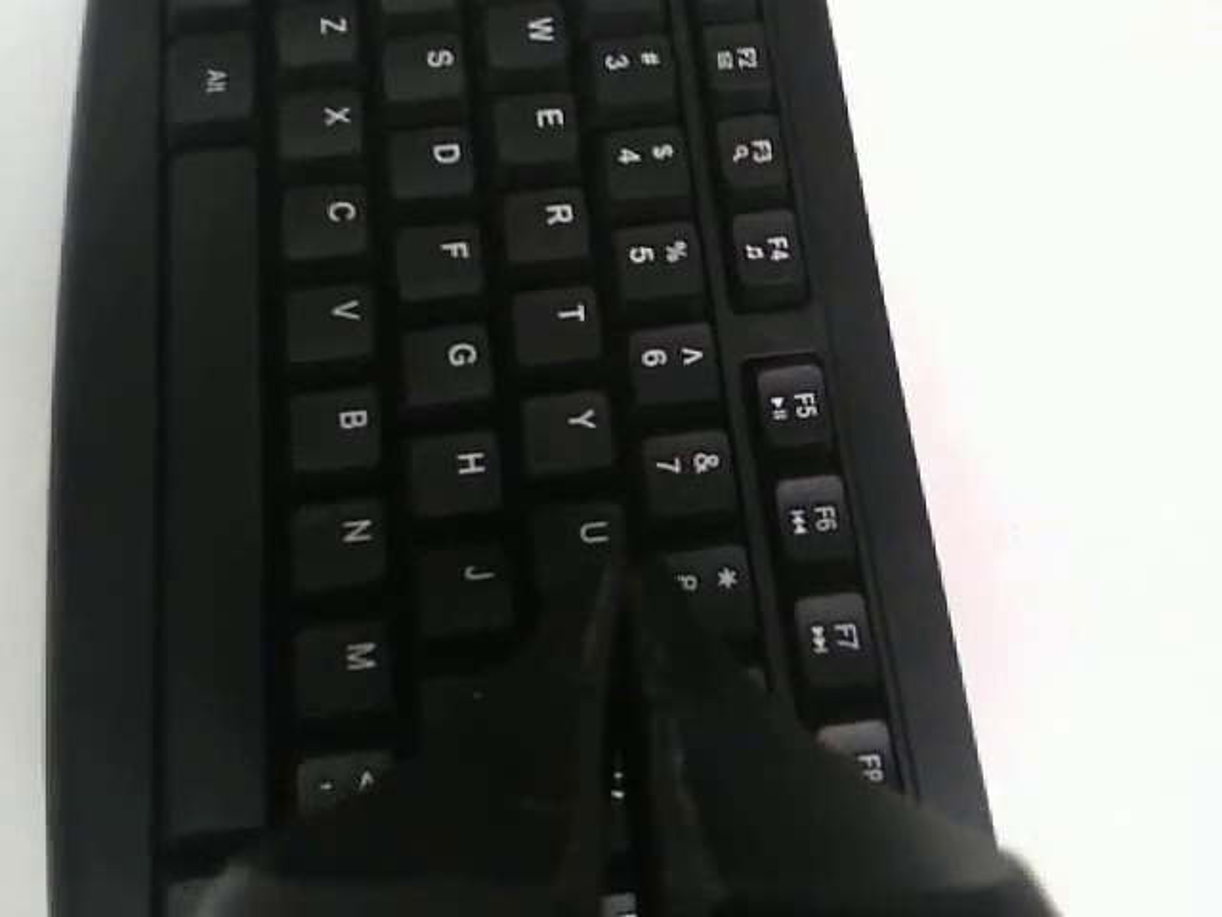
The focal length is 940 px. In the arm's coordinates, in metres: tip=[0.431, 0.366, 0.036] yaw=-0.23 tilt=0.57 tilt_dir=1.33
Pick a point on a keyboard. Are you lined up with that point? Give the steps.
Keyboard: pixel (464, 300)
Going straight down, the gripper lands at: (614, 674)
Error right in the image ≈ -0.026 m
Error up in the image ≈ 0.062 m
Image right, in the arm's axes = (cos(yaw), sin(yaw)) = (cos(-0.23), sin(-0.23)) = (0.974, -0.228)
Image up, in the arm's axes = (-sin(yaw), cos(yaw)) = (0.228, 0.974)
Move = error right * image right + error up * image up = -0.026 * (0.974, -0.228) + 0.062 * (0.228, 0.974) = (-0.011, 0.066) m
Target = tip + move = (0.431, 0.366) + (-0.011, 0.066) = (0.420, 0.432) m
Distance to move = sqrt((-0.011)^2 + 0.066^2) = 0.067 m
Lined up (within 0.02 m)? 0.067 >= 0.02, so no
